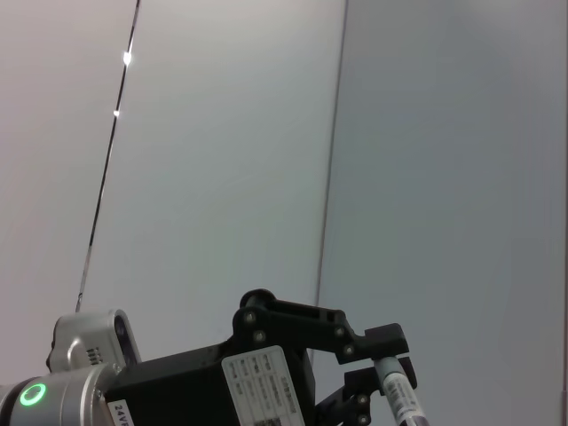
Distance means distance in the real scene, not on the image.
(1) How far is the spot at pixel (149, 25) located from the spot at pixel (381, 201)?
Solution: 44.3 cm.
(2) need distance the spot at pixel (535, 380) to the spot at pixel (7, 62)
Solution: 74.9 cm.
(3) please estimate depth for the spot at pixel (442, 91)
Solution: 73.9 cm.
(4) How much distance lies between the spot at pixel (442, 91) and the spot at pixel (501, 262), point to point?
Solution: 25.9 cm.
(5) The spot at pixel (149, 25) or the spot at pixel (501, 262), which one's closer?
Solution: The spot at pixel (501, 262).
